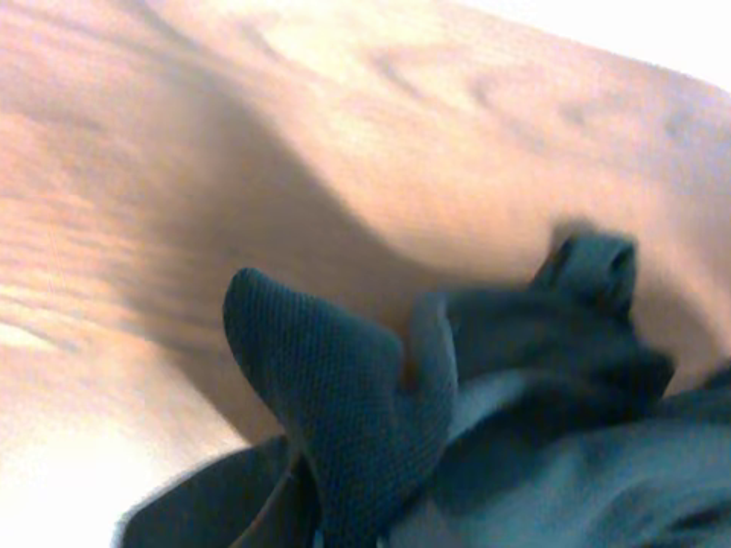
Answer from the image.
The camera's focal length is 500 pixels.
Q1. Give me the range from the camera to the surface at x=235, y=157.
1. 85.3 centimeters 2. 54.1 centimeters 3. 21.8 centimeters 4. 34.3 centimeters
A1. 4

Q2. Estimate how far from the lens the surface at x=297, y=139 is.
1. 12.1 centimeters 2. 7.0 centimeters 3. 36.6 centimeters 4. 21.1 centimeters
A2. 3

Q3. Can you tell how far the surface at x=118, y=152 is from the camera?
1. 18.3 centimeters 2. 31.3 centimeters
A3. 2

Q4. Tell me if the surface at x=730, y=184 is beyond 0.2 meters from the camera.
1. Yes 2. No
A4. 1

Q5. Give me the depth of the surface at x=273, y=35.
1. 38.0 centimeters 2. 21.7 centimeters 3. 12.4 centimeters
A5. 1

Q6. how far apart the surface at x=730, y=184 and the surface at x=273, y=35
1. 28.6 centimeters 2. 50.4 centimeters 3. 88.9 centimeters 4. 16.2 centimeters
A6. 2

